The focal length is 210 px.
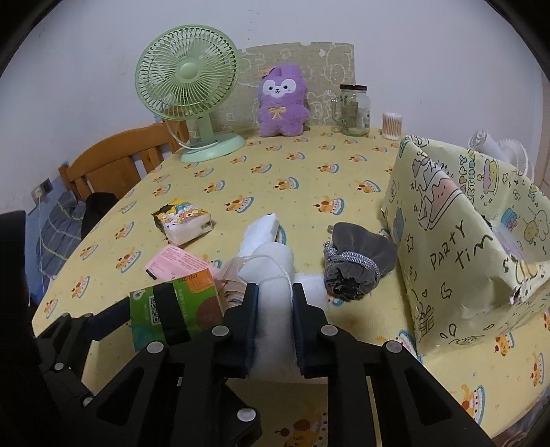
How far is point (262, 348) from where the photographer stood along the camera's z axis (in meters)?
0.088

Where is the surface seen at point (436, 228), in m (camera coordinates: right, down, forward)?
(0.096, -0.005, 0.099)

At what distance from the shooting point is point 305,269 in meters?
0.185

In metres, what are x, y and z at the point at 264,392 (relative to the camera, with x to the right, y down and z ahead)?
(-0.006, 0.099, 0.109)

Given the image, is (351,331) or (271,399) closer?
(271,399)

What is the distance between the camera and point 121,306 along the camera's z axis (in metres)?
0.133

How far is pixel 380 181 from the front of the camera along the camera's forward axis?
28.7cm

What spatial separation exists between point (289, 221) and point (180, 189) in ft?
0.729

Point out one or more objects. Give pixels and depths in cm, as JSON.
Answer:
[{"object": "white rolled cloth", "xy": [275, 275], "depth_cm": 11.3}, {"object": "grey drawstring pouch", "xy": [357, 264], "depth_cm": 13.4}, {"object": "yellow tablecloth", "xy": [275, 178], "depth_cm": 32.4}]

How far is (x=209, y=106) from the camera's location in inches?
14.92

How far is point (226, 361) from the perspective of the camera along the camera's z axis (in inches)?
2.48

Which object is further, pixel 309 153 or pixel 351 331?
pixel 309 153

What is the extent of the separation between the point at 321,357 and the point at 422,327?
0.090 m

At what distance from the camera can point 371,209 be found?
23.8cm

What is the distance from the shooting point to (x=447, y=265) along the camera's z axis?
0.085m

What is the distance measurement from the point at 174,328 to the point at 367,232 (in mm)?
158

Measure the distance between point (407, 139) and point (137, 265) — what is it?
0.306 m

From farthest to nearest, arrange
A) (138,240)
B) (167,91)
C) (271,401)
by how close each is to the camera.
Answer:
(167,91) > (138,240) > (271,401)
